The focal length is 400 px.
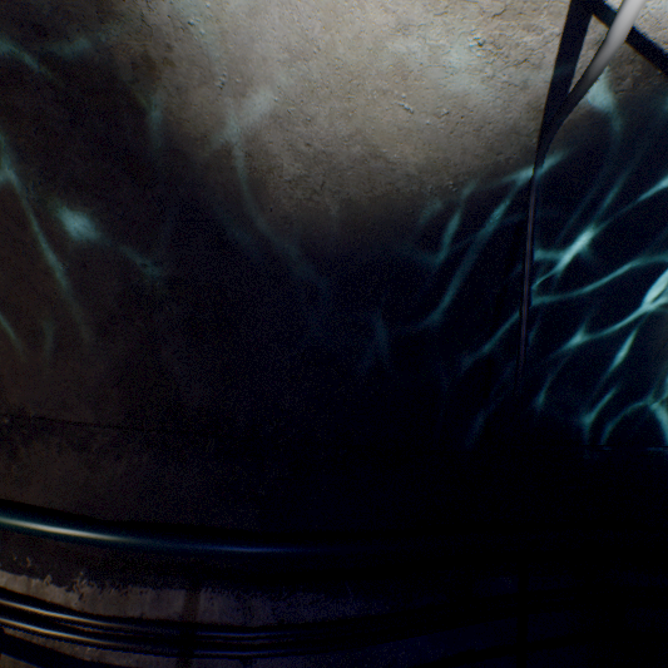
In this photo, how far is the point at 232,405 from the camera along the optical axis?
2.34 m

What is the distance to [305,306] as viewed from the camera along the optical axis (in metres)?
2.22

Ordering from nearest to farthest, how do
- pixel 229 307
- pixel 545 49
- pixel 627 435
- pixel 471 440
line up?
pixel 545 49
pixel 229 307
pixel 471 440
pixel 627 435

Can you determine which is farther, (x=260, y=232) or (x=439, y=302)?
(x=439, y=302)

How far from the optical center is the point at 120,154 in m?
1.79

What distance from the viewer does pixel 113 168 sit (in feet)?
6.01

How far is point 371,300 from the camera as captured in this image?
2.31m

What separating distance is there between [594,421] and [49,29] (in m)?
4.26

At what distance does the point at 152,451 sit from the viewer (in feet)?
7.67

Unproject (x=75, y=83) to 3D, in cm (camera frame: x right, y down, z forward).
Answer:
(-103, -99, 160)

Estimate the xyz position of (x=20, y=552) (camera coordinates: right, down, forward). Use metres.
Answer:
(-1.99, 1.38, 2.41)

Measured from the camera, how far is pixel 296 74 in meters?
1.56

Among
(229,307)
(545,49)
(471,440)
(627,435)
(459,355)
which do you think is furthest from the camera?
(627,435)

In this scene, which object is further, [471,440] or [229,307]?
[471,440]

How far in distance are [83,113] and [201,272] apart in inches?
31.9

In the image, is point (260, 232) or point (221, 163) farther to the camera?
point (260, 232)

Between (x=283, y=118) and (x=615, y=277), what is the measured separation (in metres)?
2.37

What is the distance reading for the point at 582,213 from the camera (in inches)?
90.0

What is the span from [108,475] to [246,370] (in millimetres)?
1052

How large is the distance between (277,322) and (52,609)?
6.99 feet

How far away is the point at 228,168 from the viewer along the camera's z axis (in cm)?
181

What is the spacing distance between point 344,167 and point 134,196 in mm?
998

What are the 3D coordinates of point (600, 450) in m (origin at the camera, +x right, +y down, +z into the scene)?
(2.21, 0.98, 3.37)
